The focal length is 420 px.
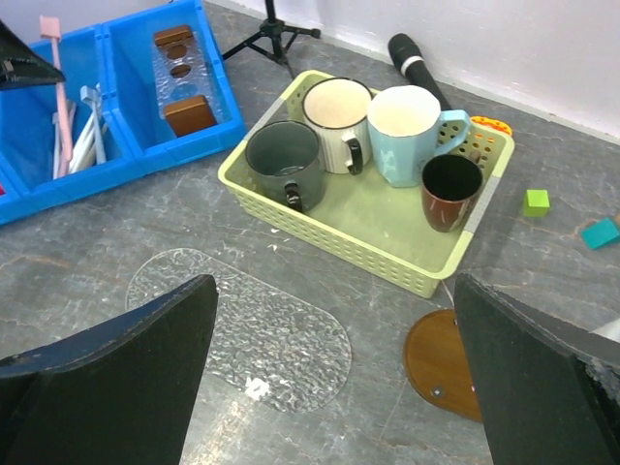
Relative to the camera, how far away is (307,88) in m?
0.58

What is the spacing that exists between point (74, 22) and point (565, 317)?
0.93 m

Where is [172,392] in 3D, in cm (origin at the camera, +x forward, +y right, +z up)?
(11.2, -3.6, -4.2)

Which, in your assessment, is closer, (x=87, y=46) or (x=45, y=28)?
(x=45, y=28)

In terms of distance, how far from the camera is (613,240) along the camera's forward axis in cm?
46.2

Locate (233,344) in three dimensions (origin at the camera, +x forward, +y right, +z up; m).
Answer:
(0.483, -0.086, -0.128)

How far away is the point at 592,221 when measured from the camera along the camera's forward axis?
0.49m

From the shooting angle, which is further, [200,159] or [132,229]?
[200,159]

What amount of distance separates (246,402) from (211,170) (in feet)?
1.07

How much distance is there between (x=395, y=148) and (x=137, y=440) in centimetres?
42.3

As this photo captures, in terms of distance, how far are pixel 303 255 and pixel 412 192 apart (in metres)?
0.17

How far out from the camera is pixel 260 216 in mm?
552

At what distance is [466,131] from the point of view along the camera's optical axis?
0.48 meters

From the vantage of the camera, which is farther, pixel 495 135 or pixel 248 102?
pixel 248 102

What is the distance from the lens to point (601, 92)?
0.53m

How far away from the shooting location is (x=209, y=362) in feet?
1.56

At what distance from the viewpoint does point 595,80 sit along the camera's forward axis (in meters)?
0.53

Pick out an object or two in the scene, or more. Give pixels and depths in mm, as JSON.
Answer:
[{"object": "tray", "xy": [440, 362], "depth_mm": 413}]
